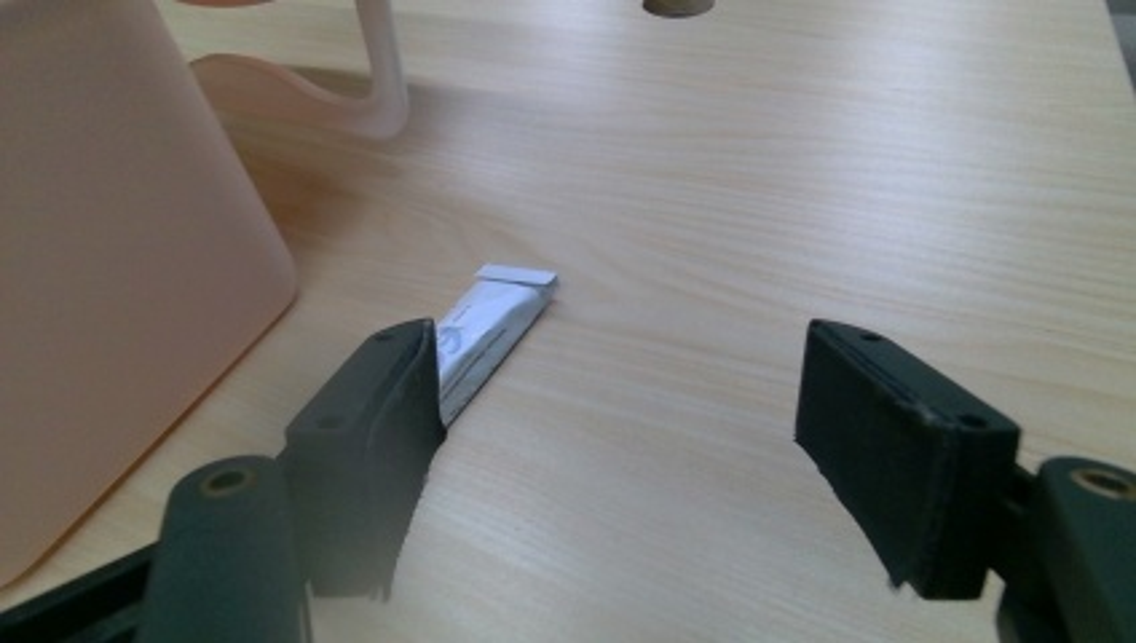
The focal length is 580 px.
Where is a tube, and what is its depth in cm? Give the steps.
Pixel: (488, 333)
Edges: (450, 310), (506, 356)
Size in pixels = √((506 - 450)² + (356 - 310)²) = 72 px
Physical size ≈ 2.6 cm
Distance = focal length · physical size / size in pixels = 580 · 2.6 / 72 = 20.9 cm
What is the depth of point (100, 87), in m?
0.150
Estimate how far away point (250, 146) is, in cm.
30.5
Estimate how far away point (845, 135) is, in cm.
27.1
